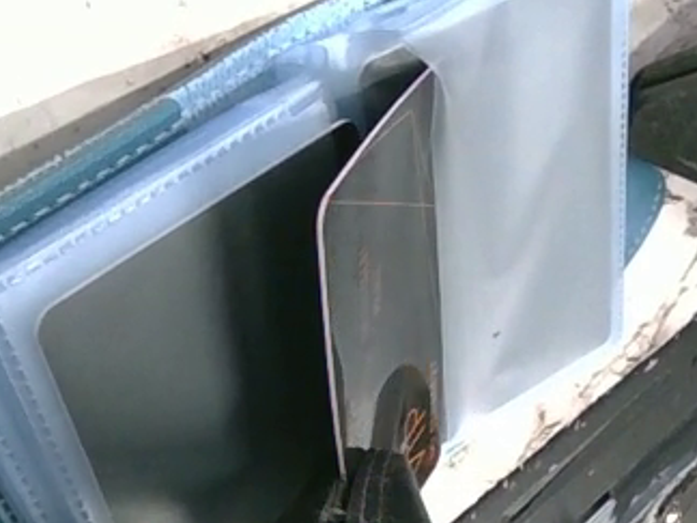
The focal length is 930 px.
Does point (147, 491) or point (646, 224) sit farther from the camera?
Point (646, 224).
Find the distance between point (121, 156) and the camera. Answer in metres. Round it.
About 0.11 metres.
For point (685, 255) and point (259, 233), whose distance to the camera is larger?
Point (685, 255).
How far away from the viewer does point (216, 192) sit (metres)? Round it.
About 0.12 metres.
Estimate the distance between the camera and point (411, 362). Answer in metres. Round it.
About 0.16 metres.
